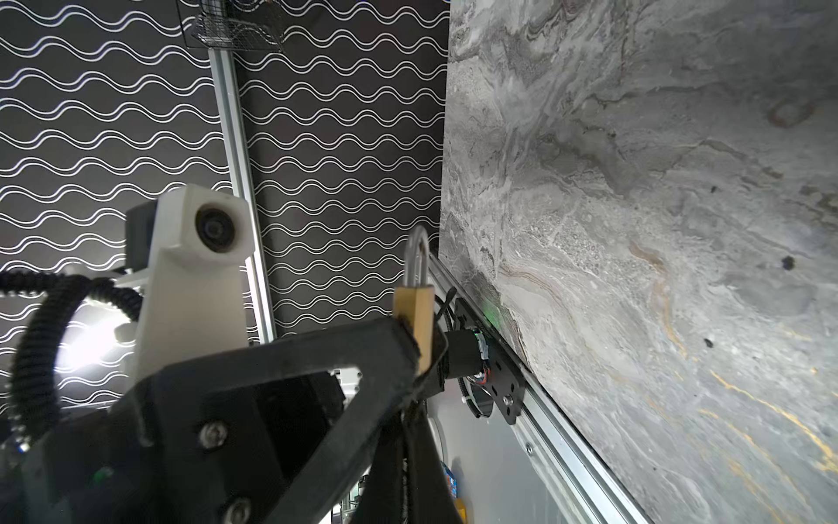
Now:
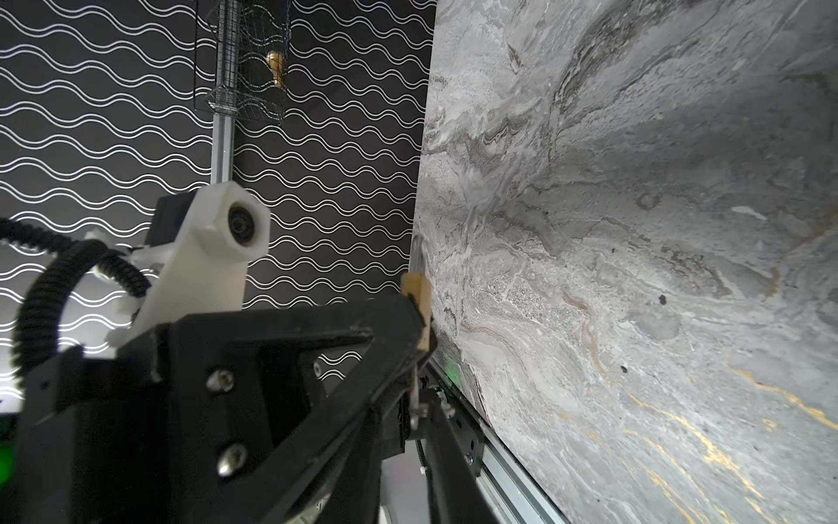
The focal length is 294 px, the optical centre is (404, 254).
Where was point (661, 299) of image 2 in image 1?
[786, 262]
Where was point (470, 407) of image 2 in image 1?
[511, 351]
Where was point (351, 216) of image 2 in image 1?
[374, 149]
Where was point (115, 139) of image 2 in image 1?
[119, 96]
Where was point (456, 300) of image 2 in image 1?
[493, 240]
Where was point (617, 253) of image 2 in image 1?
[720, 194]
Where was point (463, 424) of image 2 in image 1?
[503, 366]
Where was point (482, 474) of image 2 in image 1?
[522, 414]
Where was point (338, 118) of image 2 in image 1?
[345, 30]
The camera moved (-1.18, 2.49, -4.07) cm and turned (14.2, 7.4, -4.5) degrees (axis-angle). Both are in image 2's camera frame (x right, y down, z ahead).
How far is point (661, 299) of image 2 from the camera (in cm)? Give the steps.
Same point in image 1: (786, 262)
Lens distortion: small
Without the rotation = (786, 262) rotated by (-14.2, -7.4, 4.5) degrees = (708, 357)
Parallax in y = 357 - 299 = 58 px
Pixels from centre = 357 - 254 = 103 px
Depth = (focal length * move down - pixels from centre * move ahead) / parallax = (294 * 2.49 - 103 * (-4.07)) / 58 = (732.06 - (-419.21)) / 58 = 1151.27 / 58 = 19.8 cm
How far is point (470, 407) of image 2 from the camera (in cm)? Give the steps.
Same point in image 1: (511, 351)
Lens distortion: small, but non-square pixels can throw off triangulation
Depth by eye: about 38.8 cm
